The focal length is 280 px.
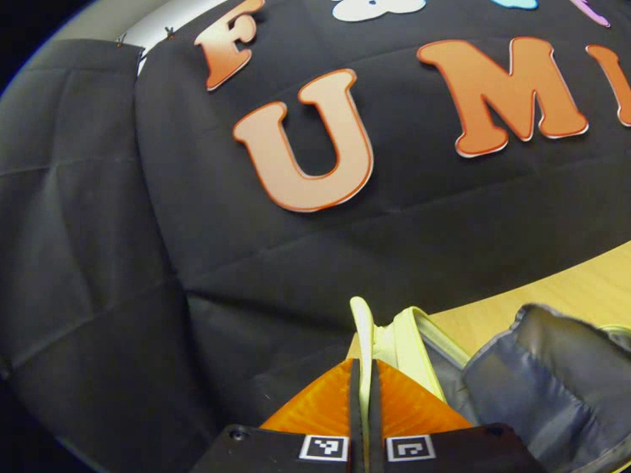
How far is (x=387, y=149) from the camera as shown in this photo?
573mm

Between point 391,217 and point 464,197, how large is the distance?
0.184m

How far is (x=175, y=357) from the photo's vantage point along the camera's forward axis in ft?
2.066

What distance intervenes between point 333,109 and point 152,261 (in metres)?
0.701

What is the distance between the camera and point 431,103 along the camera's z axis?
1.655 feet

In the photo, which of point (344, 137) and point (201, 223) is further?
point (201, 223)

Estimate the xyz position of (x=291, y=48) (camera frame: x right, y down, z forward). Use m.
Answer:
(-0.092, -0.562, 0.560)

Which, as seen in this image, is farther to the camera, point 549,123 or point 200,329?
point 200,329

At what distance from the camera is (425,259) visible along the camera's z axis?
633mm

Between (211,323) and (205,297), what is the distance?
0.093 metres

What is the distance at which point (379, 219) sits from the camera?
24.97 inches

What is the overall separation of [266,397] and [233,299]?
35.2 cm

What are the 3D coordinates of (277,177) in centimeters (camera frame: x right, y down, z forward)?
(-9.9, -16.8, 66.4)

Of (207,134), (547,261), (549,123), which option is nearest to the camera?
(549,123)

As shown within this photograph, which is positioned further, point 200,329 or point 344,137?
point 200,329

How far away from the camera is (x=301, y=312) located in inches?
29.94

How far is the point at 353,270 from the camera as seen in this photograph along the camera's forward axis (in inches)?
27.47

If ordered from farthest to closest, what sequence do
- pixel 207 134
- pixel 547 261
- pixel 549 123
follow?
pixel 207 134 → pixel 547 261 → pixel 549 123

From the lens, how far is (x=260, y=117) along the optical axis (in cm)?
62.8

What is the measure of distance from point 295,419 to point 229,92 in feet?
2.685

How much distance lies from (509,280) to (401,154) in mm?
477

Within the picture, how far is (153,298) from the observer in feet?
2.224

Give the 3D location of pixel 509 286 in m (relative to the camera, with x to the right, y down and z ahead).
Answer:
(0.521, 0.156, 0.587)
